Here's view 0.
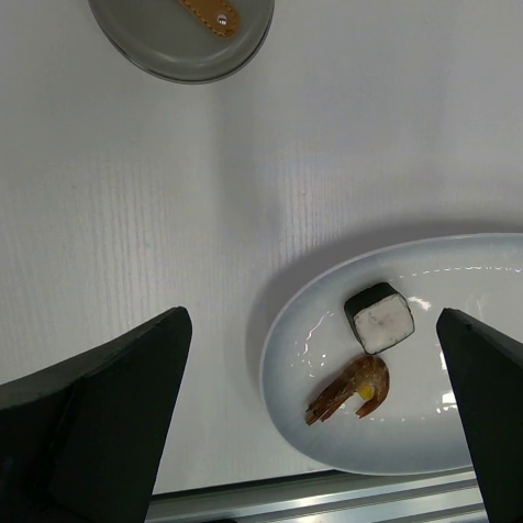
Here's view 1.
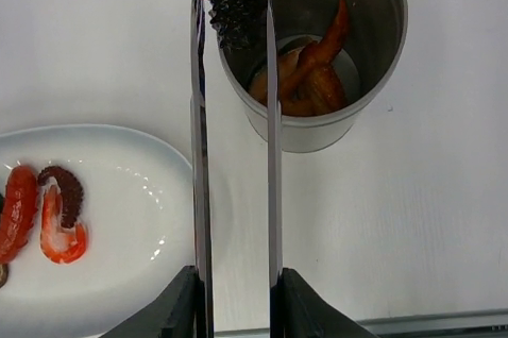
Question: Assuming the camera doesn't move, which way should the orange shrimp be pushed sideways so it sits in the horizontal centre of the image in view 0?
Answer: Left

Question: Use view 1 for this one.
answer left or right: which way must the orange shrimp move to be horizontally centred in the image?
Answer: Right

